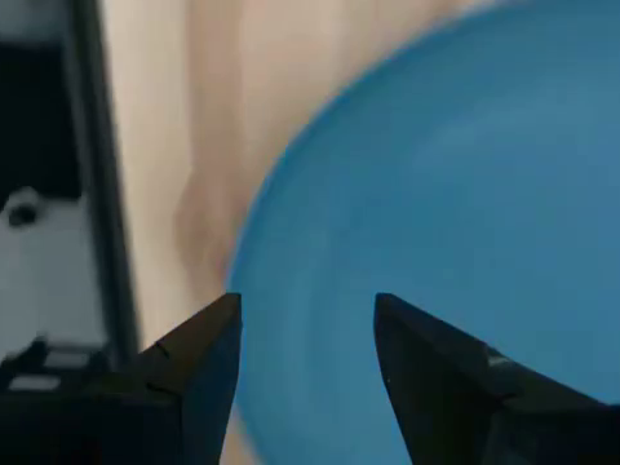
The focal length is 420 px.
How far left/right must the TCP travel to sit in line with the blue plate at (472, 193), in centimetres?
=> Estimate: 6.8 centimetres right.
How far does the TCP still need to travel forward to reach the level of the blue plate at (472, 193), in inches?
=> 2.4 inches.
